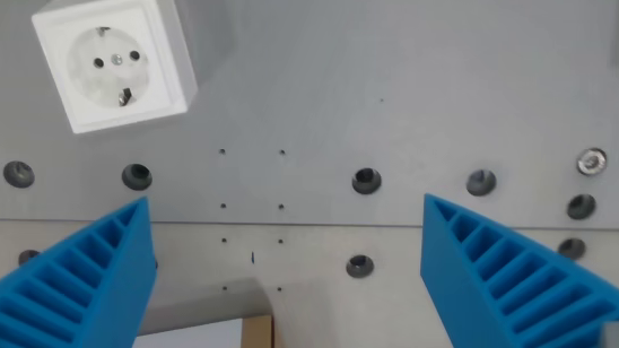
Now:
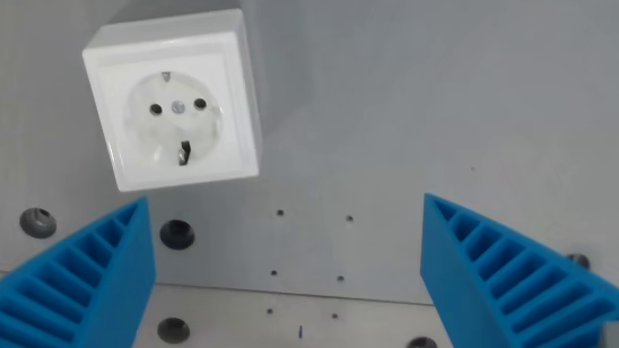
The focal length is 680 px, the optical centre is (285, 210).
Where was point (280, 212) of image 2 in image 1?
[222, 151]
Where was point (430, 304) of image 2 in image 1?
[364, 225]
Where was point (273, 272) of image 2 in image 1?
[223, 205]
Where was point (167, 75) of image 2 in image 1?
[102, 30]
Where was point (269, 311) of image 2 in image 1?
[223, 240]
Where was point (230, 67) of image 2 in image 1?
[152, 20]
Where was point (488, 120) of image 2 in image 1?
[388, 56]
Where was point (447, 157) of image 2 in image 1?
[358, 92]
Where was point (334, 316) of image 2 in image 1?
[280, 241]
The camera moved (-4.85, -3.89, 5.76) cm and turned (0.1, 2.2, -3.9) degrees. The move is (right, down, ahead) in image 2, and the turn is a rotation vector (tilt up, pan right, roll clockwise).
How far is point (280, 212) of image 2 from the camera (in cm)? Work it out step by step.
In image 1: (222, 151)
Lens distortion: small
Without the rotation = (222, 151) rotated by (-0.1, -2.2, 3.9) degrees = (200, 147)
Shift in x = 200 - 280 = -80 px
Pixels from centre = 200 - 285 = -85 px
Depth = (focal length * move right - pixels from centre * move ahead) / shift = (680 * (-4.85) - (-85) * 5.76) / (-80) = (-3298 - (-489.6)) / (-80) = -2808.4 / (-80) = 35.1 cm
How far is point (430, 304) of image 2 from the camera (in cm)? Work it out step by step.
In image 1: (364, 225)
Lens distortion: small
Without the rotation = (364, 225) rotated by (-0.1, -2.2, 3.9) degrees = (336, 231)
Shift in x = 336 - 430 = -94 px
Pixels from centre = 336 - 285 = 51 px
Depth = (focal length * move right - pixels from centre * move ahead) / shift = (680 * (-4.85) - 51 * 5.76) / (-94) = (-3298 - 293.76) / (-94) = -3591.76 / (-94) = 38.2 cm
